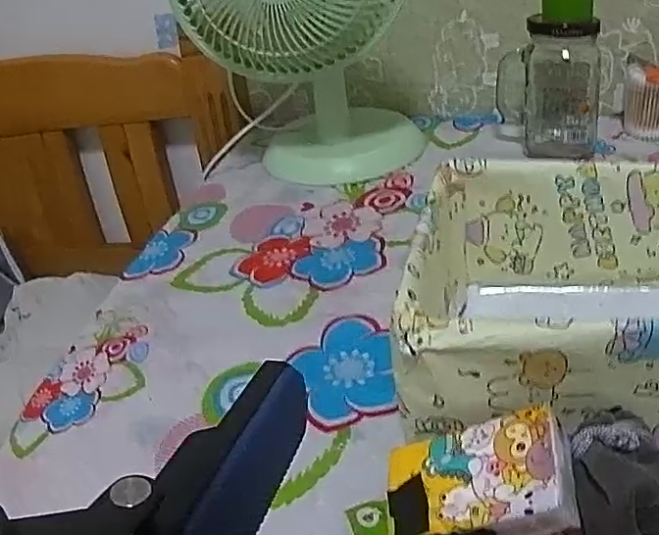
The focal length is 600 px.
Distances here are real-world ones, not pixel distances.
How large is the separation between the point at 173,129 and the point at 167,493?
78.1 centimetres

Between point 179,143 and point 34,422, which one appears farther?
point 179,143

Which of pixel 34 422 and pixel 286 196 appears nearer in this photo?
pixel 34 422

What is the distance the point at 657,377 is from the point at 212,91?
63.2 cm

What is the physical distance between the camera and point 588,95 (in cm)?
52.3

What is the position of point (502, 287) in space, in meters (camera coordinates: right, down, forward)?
(0.113, 0.014, 0.386)

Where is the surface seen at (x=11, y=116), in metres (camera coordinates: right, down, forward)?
(-0.518, -0.211, 0.837)

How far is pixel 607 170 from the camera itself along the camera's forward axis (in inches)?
12.95

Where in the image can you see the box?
[610,306]

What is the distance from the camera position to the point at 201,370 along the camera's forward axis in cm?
38.9

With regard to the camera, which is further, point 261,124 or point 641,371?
point 261,124

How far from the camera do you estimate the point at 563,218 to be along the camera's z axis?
0.349 meters

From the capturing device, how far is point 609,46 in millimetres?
615

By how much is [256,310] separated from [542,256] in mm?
204

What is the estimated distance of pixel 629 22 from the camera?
592mm

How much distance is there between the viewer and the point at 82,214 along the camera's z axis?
910mm

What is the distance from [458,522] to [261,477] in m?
0.139

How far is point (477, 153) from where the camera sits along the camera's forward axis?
23.81 inches
